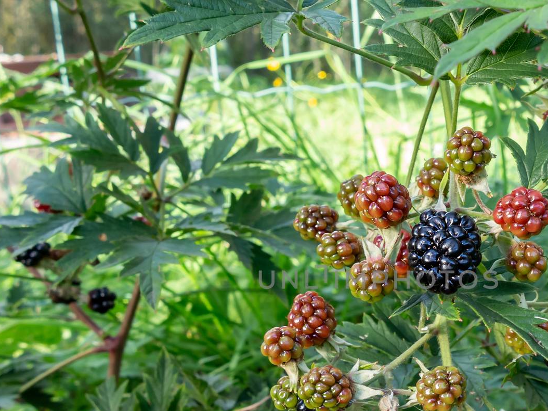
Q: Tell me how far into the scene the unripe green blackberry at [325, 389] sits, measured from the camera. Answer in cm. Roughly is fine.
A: approx. 27 cm
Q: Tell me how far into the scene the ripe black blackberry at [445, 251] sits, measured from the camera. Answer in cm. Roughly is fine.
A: approx. 25 cm
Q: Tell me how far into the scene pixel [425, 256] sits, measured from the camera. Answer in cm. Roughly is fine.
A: approx. 26 cm
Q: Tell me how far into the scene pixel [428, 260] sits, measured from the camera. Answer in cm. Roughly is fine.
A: approx. 26 cm
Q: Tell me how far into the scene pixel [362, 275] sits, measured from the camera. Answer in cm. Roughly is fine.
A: approx. 27 cm
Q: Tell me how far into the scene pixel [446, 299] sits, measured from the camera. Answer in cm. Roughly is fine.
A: approx. 27 cm
